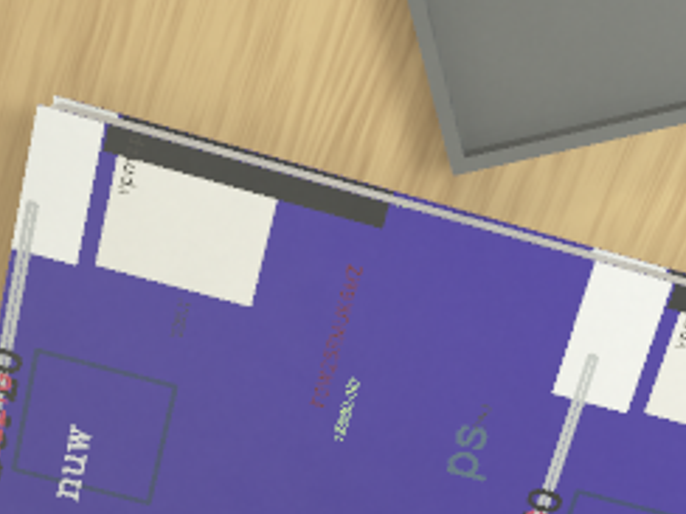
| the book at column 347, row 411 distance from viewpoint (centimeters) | 42 |
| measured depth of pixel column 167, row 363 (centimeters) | 42 |
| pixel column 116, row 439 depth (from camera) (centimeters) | 44 |
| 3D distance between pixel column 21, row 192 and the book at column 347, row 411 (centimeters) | 13 |
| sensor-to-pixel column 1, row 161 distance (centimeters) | 43 |
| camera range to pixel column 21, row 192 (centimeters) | 43 |
